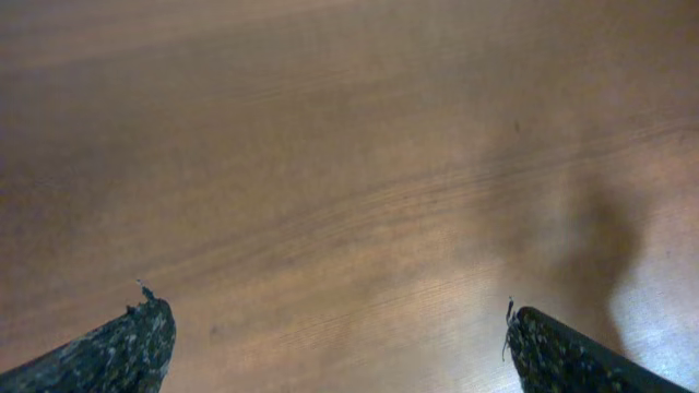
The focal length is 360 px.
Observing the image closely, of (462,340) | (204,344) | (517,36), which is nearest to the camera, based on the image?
(204,344)

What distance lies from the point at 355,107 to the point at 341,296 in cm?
20.0

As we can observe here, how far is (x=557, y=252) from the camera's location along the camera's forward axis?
1.195ft

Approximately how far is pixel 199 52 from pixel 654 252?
0.54 m

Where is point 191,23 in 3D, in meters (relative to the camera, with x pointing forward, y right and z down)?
(0.401, -0.181, -0.198)

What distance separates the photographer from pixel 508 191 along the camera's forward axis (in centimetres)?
37.8

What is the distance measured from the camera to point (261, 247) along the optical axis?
0.34 meters

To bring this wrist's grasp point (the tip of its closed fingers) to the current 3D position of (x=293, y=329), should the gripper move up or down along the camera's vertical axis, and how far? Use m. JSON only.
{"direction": "down", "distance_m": 0.086}

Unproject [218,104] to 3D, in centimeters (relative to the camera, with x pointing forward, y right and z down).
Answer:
(37.6, -14.0, -9.9)

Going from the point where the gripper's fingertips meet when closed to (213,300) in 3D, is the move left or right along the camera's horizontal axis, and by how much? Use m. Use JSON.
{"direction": "left", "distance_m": 0.124}

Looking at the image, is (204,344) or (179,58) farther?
(179,58)

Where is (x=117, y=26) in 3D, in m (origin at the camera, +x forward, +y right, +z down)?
(0.392, -0.260, -0.190)

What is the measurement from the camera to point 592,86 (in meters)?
0.43

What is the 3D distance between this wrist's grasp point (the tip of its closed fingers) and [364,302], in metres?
0.25

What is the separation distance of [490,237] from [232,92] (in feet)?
1.03

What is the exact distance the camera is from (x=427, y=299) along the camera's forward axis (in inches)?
13.37

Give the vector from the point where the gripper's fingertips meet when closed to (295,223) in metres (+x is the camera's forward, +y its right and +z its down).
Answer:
(0.253, -0.053, -0.008)

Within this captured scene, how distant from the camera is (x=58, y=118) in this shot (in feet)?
1.17

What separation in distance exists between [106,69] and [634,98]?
24.00 inches

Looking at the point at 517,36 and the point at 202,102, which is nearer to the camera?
the point at 202,102

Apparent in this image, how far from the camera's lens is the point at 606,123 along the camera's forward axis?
41.4 cm

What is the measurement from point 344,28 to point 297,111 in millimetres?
124

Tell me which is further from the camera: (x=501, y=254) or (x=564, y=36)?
(x=564, y=36)

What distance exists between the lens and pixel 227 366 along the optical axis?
30.8 cm

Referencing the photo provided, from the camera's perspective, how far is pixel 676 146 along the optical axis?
0.41m

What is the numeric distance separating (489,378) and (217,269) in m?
0.27

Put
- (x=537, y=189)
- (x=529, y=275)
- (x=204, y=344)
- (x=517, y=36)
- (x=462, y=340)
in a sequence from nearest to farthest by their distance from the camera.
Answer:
1. (x=204, y=344)
2. (x=462, y=340)
3. (x=529, y=275)
4. (x=537, y=189)
5. (x=517, y=36)
